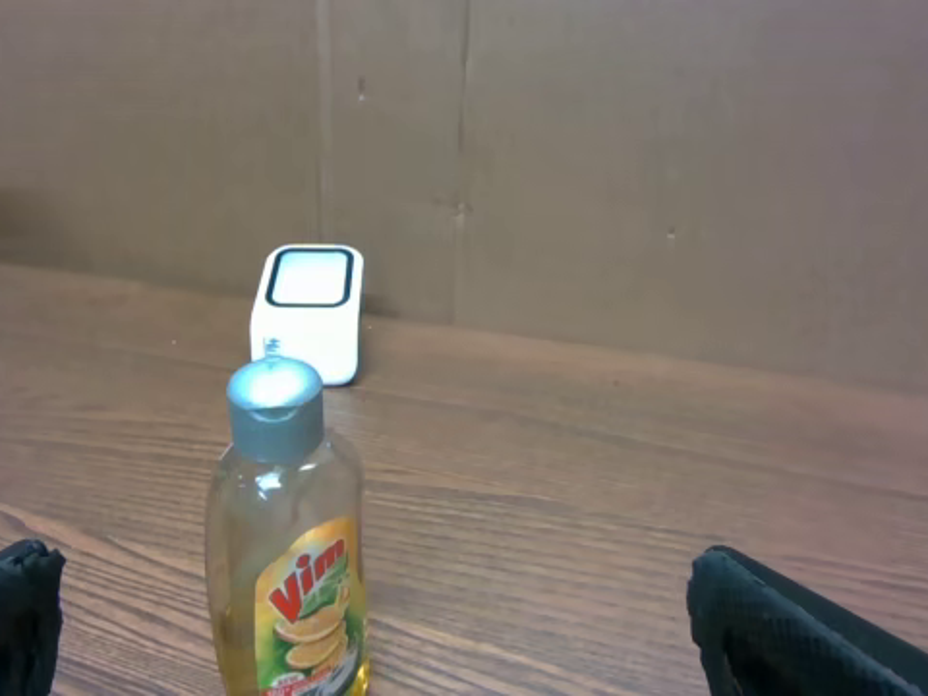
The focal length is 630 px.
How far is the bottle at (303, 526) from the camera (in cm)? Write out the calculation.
True size ≈ 5.5 cm
Edges: (208, 530), (361, 525)
Apparent size = √((361 − 208)² + (530 − 525)²) = 153 px
Distance = focal length × true size ÷ apparent size = 630 × 5.5 ÷ 153 = 22.6 cm
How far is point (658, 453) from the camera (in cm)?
44.9
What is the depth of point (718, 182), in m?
0.523
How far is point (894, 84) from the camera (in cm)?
45.8
